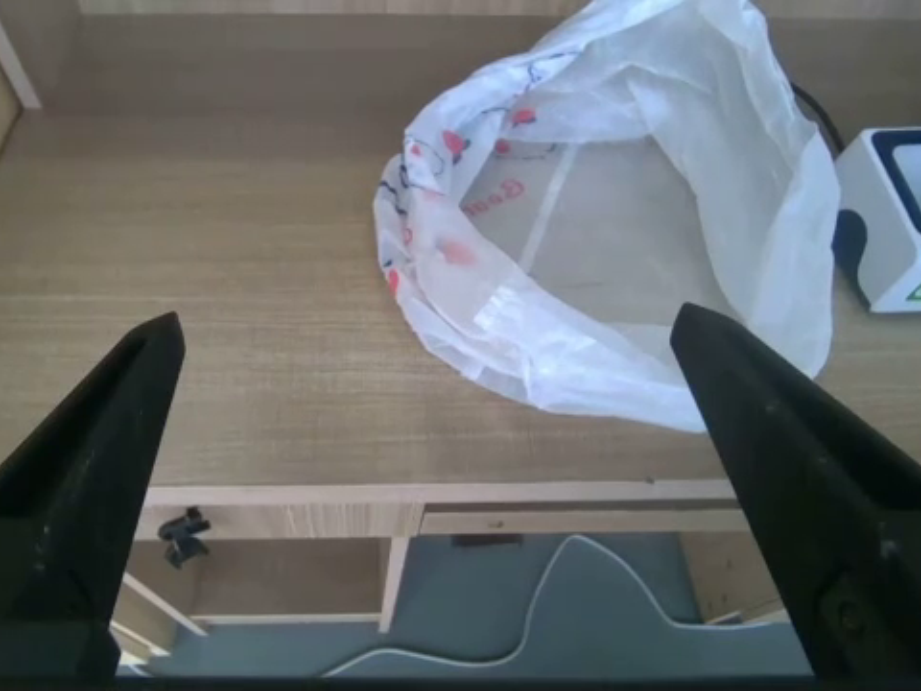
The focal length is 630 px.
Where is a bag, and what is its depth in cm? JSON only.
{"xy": [595, 212], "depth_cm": 44.9}
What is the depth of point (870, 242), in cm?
40.7
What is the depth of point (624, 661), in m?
0.937
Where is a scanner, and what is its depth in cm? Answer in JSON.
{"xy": [914, 192], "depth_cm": 39.3}
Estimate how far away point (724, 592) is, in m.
0.933
